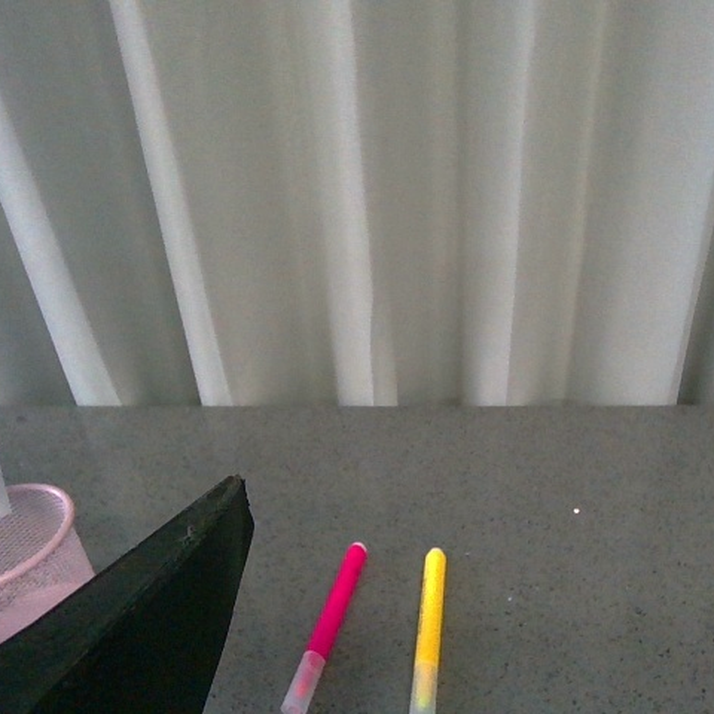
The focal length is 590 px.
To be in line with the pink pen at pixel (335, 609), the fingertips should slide 7.6 centimetres left.
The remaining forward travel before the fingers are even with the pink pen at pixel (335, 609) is 19.1 centimetres.
